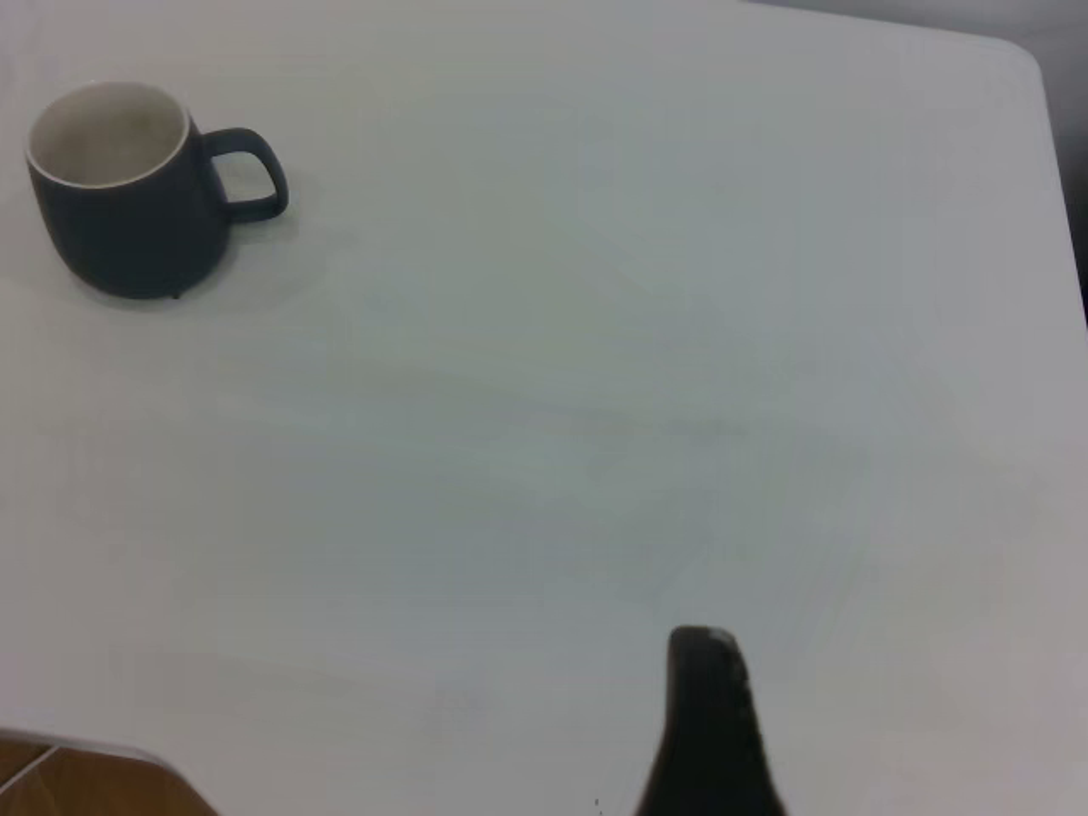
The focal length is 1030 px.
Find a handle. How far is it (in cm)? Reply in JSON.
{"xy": [235, 140], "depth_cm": 53.7}
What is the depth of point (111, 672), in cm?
45.9
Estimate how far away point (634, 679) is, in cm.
46.6
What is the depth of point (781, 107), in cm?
66.1
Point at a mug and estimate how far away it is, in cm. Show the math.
Position in the image: (138, 213)
Endpoints: (58, 249), (198, 131)
Apparent size = √((198 - 58)² + (249 - 131)²) = 183 px
Physical size ≈ 9.7 cm
Depth = focal length · physical size / apparent size = 1030 · 9.7 / 183 = 54.6 cm
